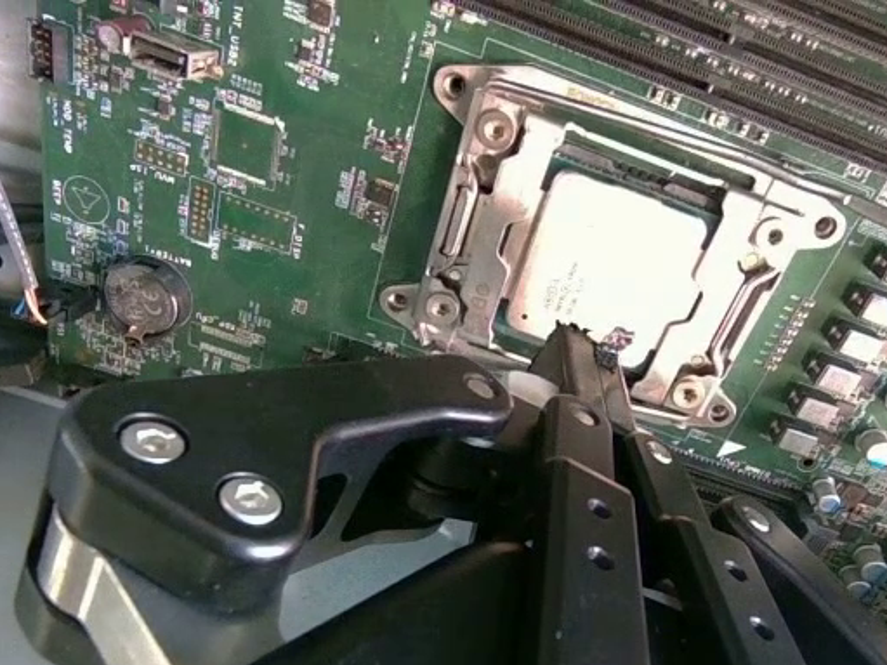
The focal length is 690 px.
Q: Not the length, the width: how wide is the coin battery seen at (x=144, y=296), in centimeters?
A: Roughly 2.4 cm.
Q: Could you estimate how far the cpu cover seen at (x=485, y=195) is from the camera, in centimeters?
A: Roughly 16.2 cm.
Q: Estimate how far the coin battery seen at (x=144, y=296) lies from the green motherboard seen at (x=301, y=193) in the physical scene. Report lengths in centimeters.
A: Roughly 5.3 cm.
